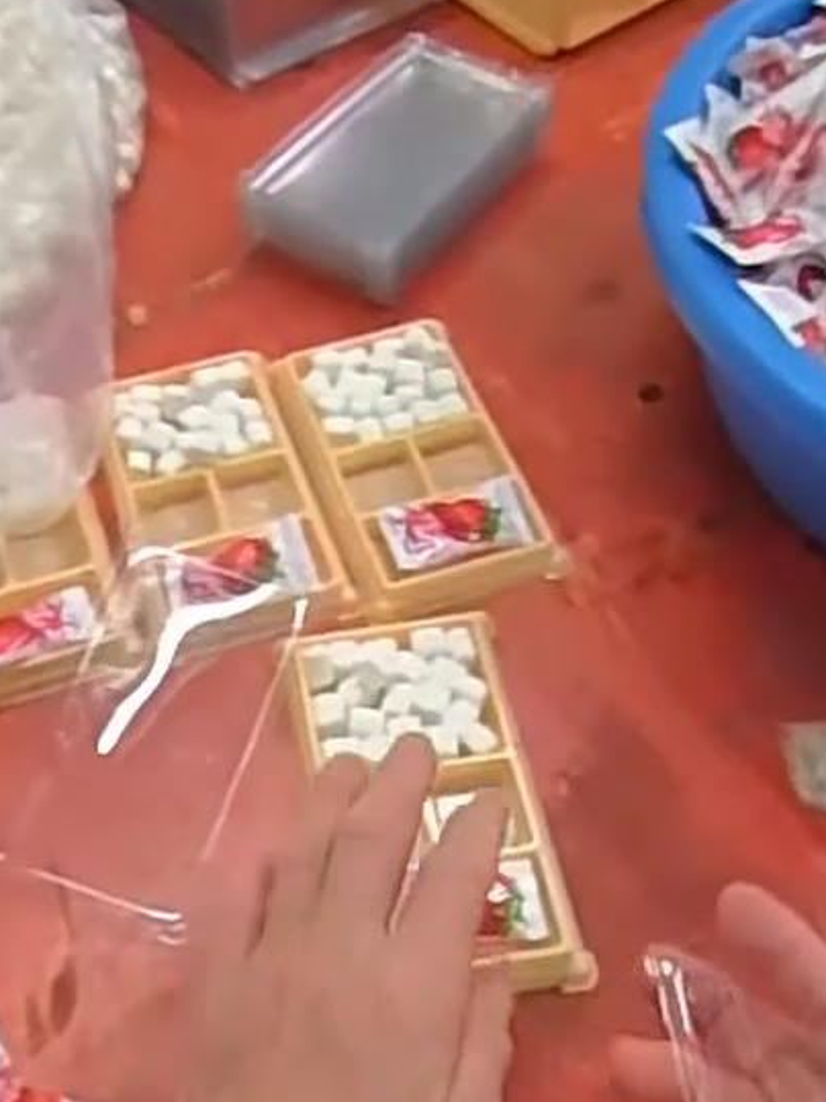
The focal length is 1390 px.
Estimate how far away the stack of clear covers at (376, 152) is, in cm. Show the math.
Opposite edges: (295, 262), (492, 65)
True size ~ 12.9 cm
Size in the image = sqrt((492 - 295)**2 + (262 - 65)**2) = 279 px
Depth = focal length * true size / size in the image = 1390 * 12.9 / 279 = 64.3 cm
